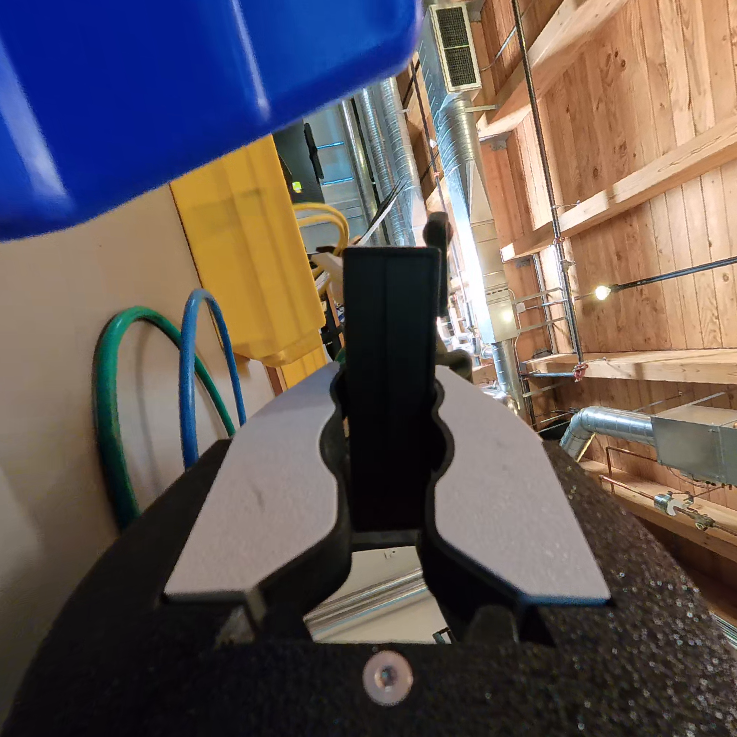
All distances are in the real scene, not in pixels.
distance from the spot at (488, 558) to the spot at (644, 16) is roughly 392.1 cm
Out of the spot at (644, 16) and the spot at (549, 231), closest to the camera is the spot at (644, 16).
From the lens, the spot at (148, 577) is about 6.3 cm away.
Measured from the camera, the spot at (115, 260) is 21.1 cm away.
